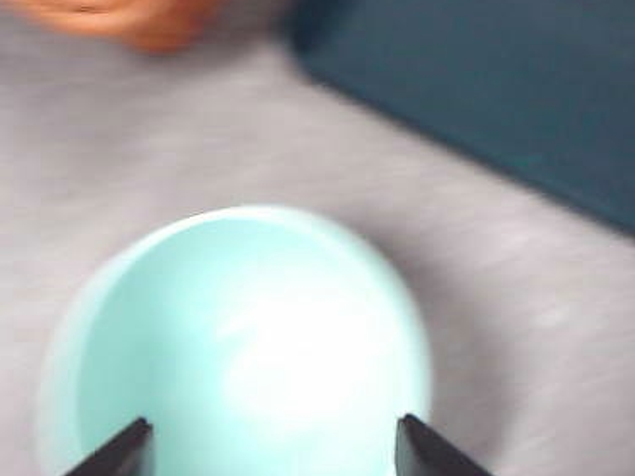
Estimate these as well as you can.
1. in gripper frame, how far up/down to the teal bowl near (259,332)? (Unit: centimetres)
Move the gripper 6 centimeters down.
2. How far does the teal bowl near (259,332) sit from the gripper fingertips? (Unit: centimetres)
The teal bowl near (259,332) is 18 centimeters away.
